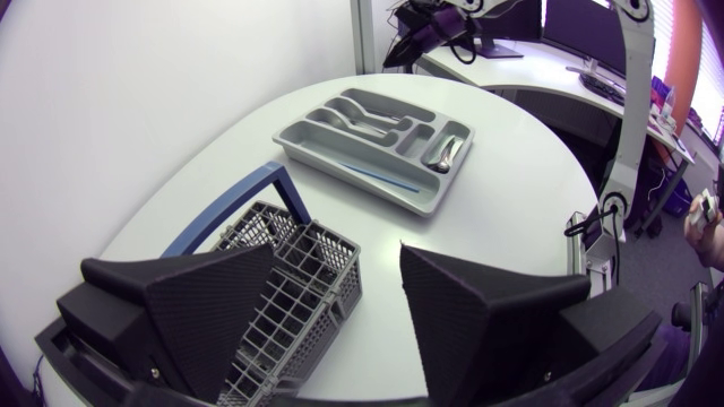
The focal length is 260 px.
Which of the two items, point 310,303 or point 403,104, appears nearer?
point 310,303

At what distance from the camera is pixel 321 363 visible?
261mm

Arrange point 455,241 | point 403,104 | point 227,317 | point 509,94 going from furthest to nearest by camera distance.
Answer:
point 509,94 → point 403,104 → point 455,241 → point 227,317

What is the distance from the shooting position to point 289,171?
52.5 centimetres

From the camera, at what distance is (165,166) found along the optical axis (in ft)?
1.822

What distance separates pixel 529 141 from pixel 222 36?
0.880 metres

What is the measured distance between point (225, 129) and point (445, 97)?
67.9 centimetres

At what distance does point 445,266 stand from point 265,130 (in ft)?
2.198

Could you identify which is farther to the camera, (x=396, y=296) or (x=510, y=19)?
(x=510, y=19)

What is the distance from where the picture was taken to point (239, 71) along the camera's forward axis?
0.681 metres

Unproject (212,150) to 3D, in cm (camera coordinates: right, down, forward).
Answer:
(-37.8, -9.1, 62.1)

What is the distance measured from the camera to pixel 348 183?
0.482 m

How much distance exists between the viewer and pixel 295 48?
0.852 meters

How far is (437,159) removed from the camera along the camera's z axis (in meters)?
0.495

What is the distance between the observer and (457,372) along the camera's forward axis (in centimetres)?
4.6

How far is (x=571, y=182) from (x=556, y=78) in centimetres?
86.3

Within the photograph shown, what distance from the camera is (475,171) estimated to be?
0.476m

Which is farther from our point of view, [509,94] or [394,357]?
[509,94]

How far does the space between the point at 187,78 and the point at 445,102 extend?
0.727 metres

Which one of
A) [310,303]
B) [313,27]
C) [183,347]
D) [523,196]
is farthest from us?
[313,27]

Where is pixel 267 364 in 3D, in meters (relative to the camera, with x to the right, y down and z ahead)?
(-0.072, 0.154, 0.171)

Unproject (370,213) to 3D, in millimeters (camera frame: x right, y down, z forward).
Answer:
(32, 48, 427)

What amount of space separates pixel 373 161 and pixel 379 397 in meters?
0.402
